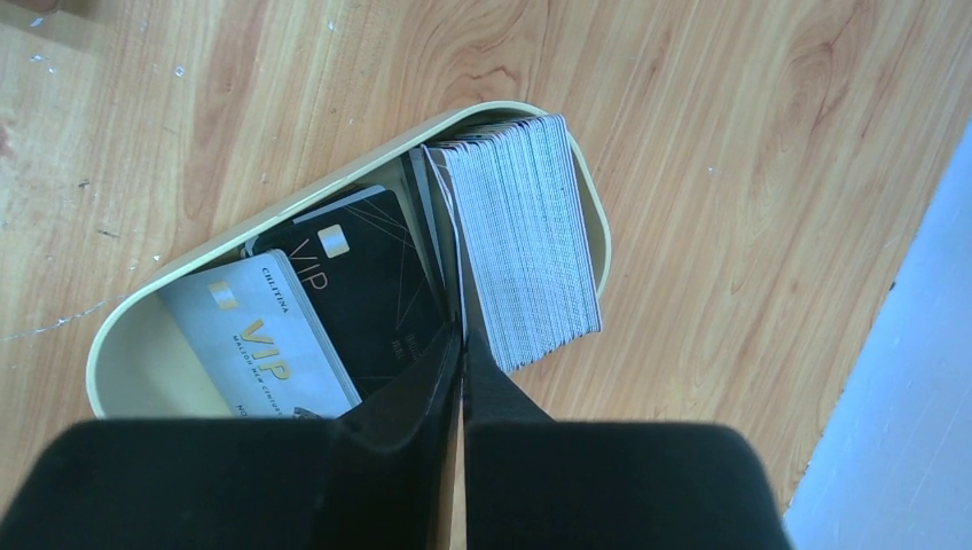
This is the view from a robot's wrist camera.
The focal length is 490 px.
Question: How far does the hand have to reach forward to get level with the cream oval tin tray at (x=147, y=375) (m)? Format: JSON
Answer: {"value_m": 0.008}

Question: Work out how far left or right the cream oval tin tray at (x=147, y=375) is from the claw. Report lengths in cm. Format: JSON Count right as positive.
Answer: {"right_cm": -12.1}

